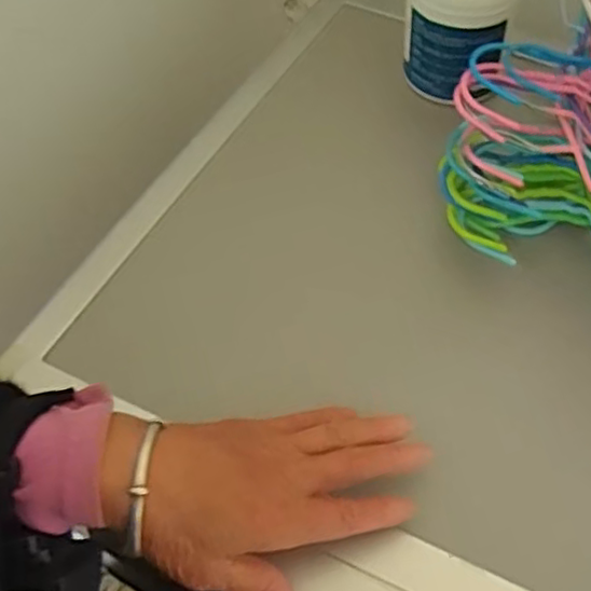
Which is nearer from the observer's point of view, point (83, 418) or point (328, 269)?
point (83, 418)

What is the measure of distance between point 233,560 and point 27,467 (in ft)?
0.332

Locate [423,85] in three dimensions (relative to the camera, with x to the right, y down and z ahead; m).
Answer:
(0.111, -0.180, 0.576)

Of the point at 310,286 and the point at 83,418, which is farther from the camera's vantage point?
the point at 310,286

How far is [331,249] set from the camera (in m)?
0.633

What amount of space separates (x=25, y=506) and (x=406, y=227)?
1.307ft

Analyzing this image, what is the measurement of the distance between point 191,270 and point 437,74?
275 millimetres

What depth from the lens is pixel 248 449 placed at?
36.1 cm

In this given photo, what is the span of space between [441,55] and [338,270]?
8.28 inches

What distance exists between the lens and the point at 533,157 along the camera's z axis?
0.480m

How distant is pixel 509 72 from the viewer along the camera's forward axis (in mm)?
448

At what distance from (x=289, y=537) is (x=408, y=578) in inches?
3.43

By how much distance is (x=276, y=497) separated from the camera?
0.350 m

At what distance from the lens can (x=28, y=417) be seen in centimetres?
34.6

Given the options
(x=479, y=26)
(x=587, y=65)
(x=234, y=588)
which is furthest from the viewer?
(x=479, y=26)

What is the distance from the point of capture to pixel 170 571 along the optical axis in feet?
1.092

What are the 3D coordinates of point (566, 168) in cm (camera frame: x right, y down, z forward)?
(19.9, -9.3, 47.9)

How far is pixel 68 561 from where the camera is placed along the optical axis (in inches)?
13.21

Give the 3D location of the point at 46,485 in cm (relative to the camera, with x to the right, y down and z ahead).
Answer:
(-10.5, 8.2, 32.7)

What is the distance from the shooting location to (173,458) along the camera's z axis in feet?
1.103

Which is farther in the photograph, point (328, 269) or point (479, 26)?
point (328, 269)

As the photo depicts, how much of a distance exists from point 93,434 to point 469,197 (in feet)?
0.964

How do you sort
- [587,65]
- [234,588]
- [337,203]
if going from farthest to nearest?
[337,203]
[587,65]
[234,588]
